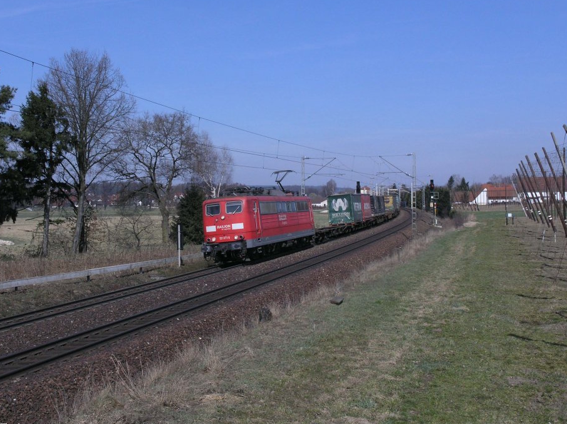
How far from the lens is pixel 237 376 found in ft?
24.1

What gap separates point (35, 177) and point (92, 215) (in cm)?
476

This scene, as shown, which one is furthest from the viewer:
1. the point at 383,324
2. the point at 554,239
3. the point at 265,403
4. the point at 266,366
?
the point at 554,239

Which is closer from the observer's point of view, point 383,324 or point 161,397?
point 161,397

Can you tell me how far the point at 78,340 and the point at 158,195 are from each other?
105ft

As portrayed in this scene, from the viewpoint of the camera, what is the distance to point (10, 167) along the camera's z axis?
28292mm

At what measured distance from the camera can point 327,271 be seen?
67.0 ft

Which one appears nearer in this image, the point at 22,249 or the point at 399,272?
the point at 399,272

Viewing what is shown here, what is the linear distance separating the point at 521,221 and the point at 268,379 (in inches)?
2029

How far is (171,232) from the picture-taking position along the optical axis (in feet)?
124

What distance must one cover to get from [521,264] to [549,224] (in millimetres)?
19420

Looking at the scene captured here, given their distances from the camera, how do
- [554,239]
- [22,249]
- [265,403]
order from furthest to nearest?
[22,249], [554,239], [265,403]

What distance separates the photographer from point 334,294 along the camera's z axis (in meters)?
14.8

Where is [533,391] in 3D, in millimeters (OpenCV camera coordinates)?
(3078, 2212, 6541)

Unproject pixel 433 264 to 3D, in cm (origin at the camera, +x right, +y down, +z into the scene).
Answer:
(608, 212, 2142)

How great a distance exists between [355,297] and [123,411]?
27.9 ft

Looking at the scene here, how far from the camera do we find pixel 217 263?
25.1 meters

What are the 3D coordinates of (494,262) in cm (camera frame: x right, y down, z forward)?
(829, 198, 2082)

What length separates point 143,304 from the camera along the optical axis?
14757mm

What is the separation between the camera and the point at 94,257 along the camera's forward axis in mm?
23359

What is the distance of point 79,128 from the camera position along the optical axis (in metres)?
32.3

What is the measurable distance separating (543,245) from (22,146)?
28.4m
